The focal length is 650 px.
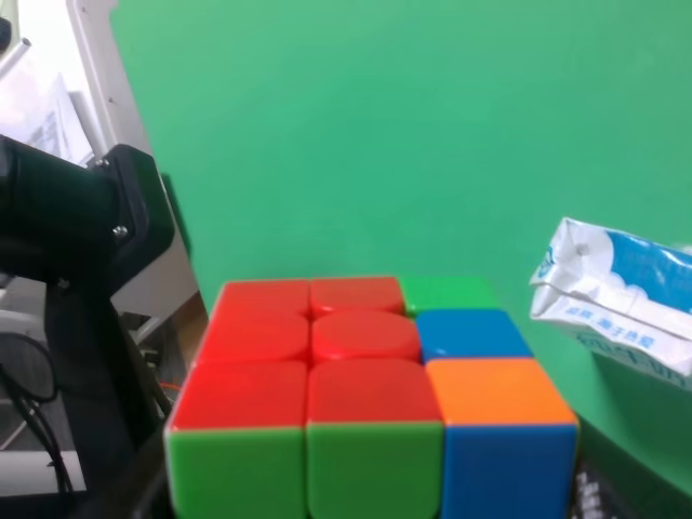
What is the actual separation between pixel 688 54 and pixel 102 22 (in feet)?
2.969

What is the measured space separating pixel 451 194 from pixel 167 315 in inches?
35.29

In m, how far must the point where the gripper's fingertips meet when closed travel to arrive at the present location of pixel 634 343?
0.138

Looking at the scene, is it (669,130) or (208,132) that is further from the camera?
(208,132)

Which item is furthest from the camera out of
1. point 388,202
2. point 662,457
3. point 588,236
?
point 388,202

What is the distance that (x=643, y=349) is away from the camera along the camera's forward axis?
219 millimetres

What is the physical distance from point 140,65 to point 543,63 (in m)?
0.365

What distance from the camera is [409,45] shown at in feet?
1.429

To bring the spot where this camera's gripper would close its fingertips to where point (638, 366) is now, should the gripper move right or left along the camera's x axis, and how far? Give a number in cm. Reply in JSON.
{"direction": "right", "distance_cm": 11.9}

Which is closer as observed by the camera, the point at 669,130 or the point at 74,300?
the point at 669,130

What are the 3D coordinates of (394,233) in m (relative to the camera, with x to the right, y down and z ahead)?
(0.032, -0.019, 0.410)

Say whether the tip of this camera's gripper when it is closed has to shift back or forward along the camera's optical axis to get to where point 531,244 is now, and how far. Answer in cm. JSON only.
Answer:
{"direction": "forward", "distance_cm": 24.3}

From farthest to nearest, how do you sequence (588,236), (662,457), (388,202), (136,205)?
(136,205) > (388,202) > (588,236) > (662,457)

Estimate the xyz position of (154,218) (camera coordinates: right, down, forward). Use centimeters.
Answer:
(-13.6, -3.2, 46.9)

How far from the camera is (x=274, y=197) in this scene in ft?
1.540

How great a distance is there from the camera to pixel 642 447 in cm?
10.1

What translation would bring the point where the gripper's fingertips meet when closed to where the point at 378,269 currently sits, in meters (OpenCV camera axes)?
(0.018, -0.027, 0.290)

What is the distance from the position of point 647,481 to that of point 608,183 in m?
0.270

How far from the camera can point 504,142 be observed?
15.14 inches

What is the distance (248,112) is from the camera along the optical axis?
0.502 m

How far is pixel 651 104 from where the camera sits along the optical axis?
346 millimetres

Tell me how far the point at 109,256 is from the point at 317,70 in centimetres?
20.2

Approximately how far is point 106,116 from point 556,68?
27.95 inches

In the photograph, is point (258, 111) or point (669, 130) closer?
point (669, 130)

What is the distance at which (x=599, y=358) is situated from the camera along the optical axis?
33.2cm

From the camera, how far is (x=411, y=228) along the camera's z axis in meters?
0.404

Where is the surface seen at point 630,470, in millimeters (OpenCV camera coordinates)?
(47, 34, 107)
